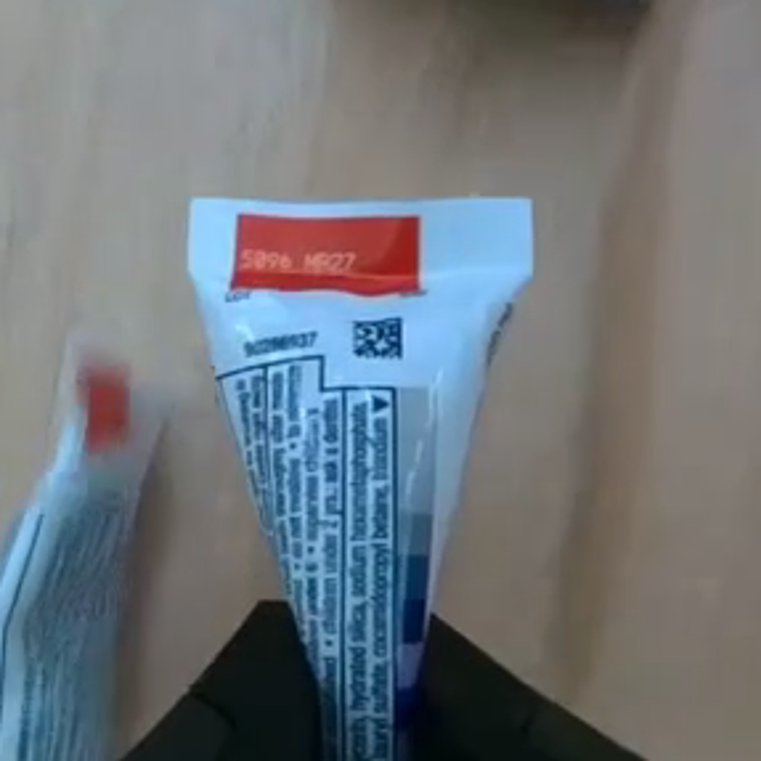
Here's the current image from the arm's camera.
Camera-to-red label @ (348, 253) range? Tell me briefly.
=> Looks like 3 inches.
